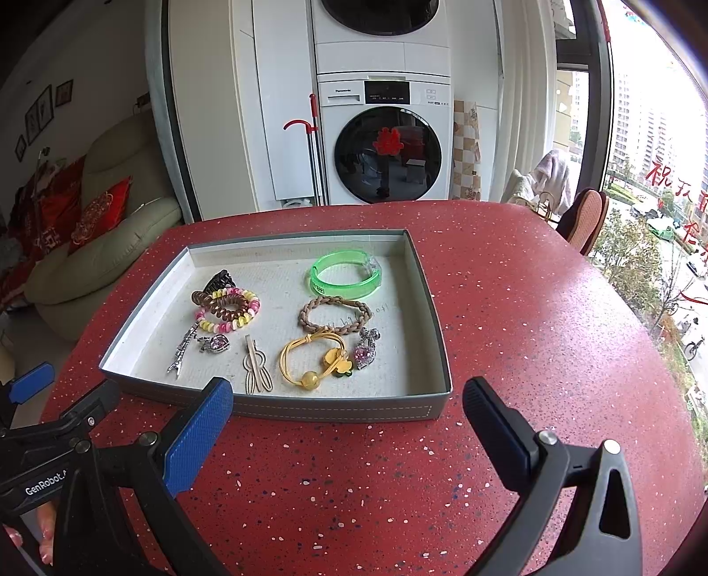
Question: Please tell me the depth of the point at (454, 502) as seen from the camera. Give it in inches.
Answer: 4.7

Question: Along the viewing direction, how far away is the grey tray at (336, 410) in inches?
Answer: 6.0

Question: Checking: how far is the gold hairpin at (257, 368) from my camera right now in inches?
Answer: 7.9

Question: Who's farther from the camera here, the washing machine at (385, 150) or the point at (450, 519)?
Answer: washing machine at (385, 150)

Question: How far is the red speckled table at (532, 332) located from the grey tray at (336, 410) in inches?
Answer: 7.8

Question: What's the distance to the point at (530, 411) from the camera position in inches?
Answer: 6.3

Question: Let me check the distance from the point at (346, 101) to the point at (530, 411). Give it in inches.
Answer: 48.1

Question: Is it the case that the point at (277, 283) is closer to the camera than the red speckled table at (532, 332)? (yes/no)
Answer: No

